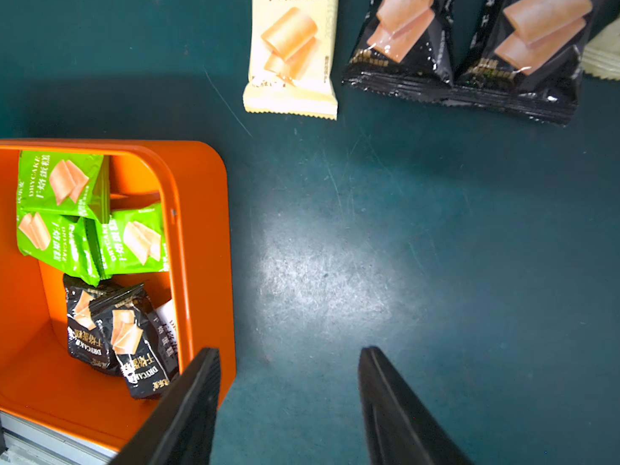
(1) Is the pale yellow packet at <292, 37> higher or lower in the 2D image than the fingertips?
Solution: higher
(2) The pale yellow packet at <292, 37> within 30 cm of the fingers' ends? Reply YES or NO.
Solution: YES
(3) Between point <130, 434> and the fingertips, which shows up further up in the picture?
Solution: the fingertips
